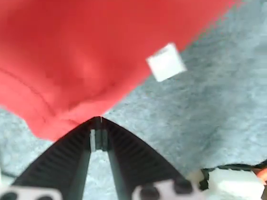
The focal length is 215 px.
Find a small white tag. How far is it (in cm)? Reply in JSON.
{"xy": [166, 62], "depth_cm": 13.7}
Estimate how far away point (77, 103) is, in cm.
14.4
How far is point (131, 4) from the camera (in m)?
0.114
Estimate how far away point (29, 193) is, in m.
0.073
